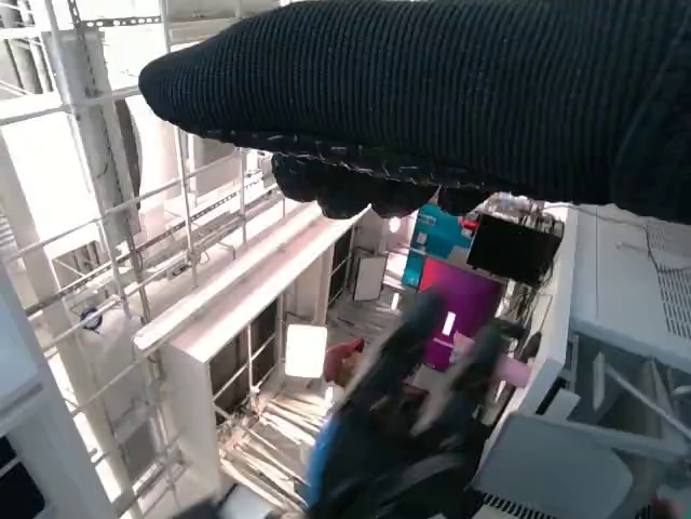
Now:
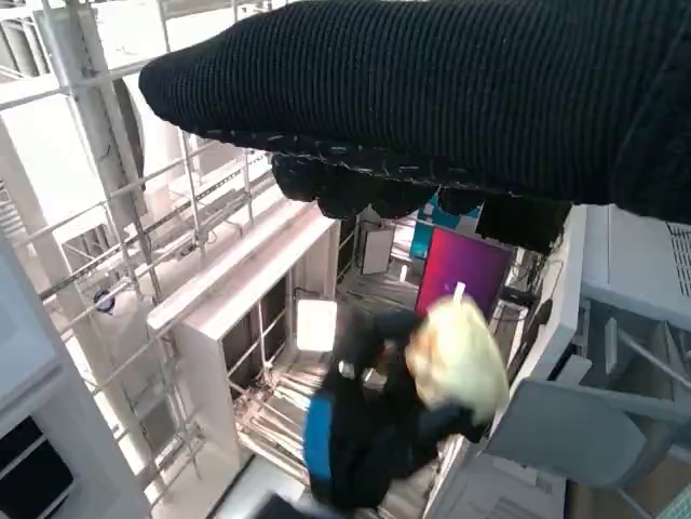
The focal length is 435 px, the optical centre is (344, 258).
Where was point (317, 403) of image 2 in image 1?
moved
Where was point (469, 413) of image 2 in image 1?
moved
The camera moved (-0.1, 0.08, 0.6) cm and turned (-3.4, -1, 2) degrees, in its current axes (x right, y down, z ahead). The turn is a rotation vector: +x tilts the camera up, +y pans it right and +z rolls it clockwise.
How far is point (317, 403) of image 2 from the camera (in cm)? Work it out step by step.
In image 1: it moved, so can't triangulate
Depth ≈ 25.8 cm
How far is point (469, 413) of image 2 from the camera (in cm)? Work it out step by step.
In image 1: it moved, so can't triangulate
Depth ≈ 23.7 cm
